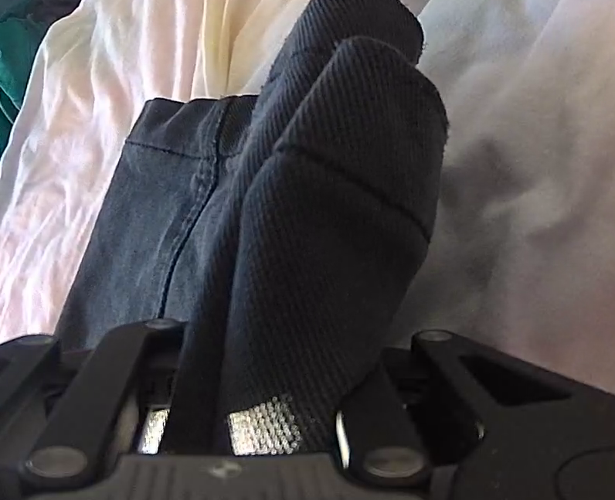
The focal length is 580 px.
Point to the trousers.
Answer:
(333, 205)

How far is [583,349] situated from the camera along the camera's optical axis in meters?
0.109

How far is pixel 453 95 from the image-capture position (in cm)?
16.4

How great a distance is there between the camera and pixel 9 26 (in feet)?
3.595

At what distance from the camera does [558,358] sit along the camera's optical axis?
11.2 cm

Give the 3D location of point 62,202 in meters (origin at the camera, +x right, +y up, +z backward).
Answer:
(-0.199, 0.036, -0.440)

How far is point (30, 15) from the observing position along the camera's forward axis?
3.706 ft

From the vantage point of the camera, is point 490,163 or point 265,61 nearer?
point 490,163

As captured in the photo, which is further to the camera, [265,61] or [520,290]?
[265,61]

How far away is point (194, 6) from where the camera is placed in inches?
13.90

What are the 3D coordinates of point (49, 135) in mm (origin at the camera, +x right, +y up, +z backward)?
(-240, 103, -490)

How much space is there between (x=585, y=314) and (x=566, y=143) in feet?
0.133

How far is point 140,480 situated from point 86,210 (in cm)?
37.9

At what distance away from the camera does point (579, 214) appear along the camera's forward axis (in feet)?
0.380

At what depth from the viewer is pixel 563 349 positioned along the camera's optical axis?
0.112m

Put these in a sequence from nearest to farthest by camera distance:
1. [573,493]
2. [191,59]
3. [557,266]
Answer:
1. [573,493]
2. [557,266]
3. [191,59]

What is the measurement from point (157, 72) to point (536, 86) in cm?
29.0

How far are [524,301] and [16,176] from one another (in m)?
0.541
